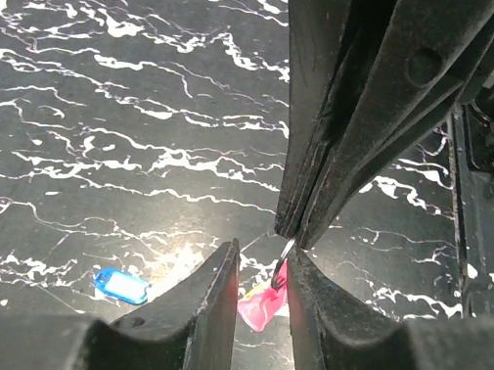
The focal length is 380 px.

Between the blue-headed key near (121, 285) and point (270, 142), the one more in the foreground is the blue-headed key near (121, 285).
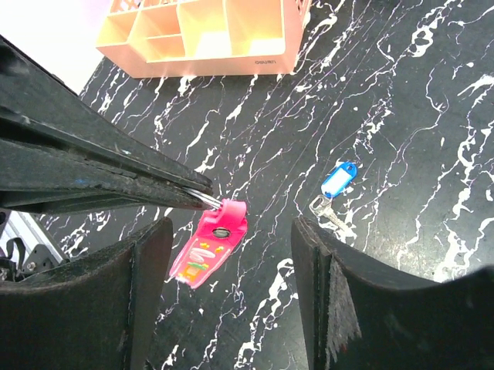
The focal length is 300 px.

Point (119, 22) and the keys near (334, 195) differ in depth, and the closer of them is the keys near (334, 195).
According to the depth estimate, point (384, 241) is 316 millimetres from the camera.
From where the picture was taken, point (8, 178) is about 87 millimetres away.
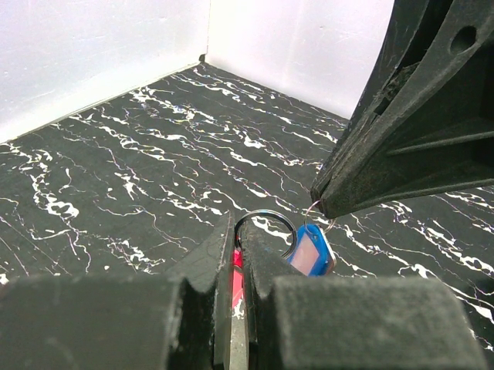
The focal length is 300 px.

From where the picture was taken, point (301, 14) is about 661 millimetres away.
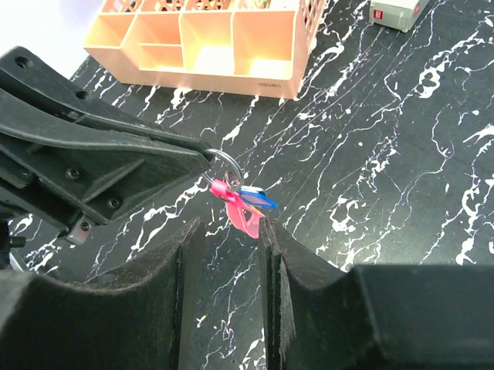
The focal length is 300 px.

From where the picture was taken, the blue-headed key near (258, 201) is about 189 millimetres away.
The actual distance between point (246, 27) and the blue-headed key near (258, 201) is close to 296 millimetres.
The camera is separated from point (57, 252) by 455 millimetres.
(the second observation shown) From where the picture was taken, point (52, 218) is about 555 millimetres away.
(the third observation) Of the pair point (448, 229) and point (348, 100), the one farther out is point (348, 100).
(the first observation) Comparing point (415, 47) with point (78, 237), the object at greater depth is point (78, 237).
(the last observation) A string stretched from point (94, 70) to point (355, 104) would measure 483 millimetres.
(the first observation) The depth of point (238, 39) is 487 millimetres.
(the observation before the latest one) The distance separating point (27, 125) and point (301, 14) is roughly 585 millimetres.
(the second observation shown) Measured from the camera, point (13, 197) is 117 millimetres away.
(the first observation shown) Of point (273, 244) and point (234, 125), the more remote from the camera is point (234, 125).
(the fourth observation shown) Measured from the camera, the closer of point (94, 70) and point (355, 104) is point (355, 104).
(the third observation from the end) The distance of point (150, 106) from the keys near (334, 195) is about 358 millimetres.
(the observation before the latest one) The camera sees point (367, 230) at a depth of 428 millimetres.
